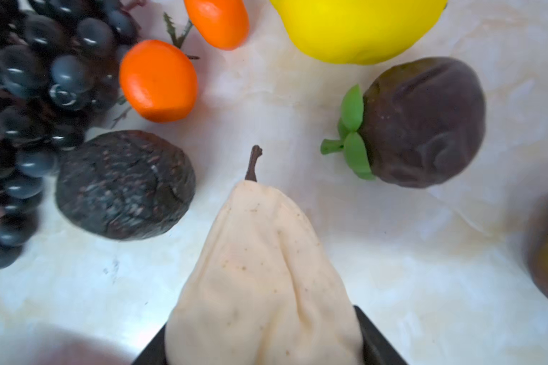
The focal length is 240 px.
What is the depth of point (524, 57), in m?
0.15
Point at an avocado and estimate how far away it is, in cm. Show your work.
Position in the image: (126, 184)
Edge pixels: (125, 130), (125, 240)
Apparent size = 240 - 130 = 110 px
True size: about 5.0 cm
Distance = focal length * true size / apparent size = 240 * 5.0 / 110 = 10.9 cm
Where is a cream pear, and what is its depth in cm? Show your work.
Position in the image: (260, 257)
Edge pixels: (181, 292), (346, 292)
Apparent size = 346 - 181 = 165 px
True size: about 5.0 cm
Distance = focal length * true size / apparent size = 240 * 5.0 / 165 = 7.3 cm
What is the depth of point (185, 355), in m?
0.06
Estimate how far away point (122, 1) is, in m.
0.17
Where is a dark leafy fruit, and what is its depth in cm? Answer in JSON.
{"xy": [424, 121], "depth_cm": 10.0}
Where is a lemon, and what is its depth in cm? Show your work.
Position in the image: (356, 13)
Edge pixels: (283, 22), (436, 22)
Apparent size = 436 - 283 = 153 px
True size: about 7.6 cm
Distance = focal length * true size / apparent size = 240 * 7.6 / 153 = 11.9 cm
